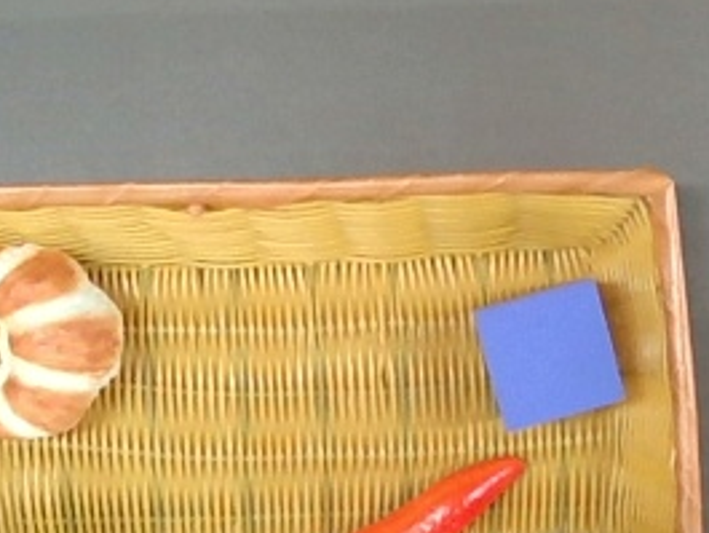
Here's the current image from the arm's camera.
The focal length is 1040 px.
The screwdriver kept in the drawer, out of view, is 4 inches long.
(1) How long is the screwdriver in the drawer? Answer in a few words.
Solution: 4 inches
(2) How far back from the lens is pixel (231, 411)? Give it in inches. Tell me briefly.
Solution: Roughly 22.5 in.
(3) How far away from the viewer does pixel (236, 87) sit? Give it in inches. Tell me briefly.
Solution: 22.8 in from the camera.
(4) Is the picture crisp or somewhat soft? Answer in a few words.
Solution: Somewhat soft
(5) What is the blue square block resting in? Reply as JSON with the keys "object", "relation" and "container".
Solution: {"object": "blue square block", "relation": "in", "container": "woven basket"}
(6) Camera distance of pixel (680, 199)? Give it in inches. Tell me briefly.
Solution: Its depth is about 21.5 in.
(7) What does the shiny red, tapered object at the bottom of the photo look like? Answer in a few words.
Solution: A red chili pepper
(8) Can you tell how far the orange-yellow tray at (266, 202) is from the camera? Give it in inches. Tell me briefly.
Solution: 20.4 in from the camera.
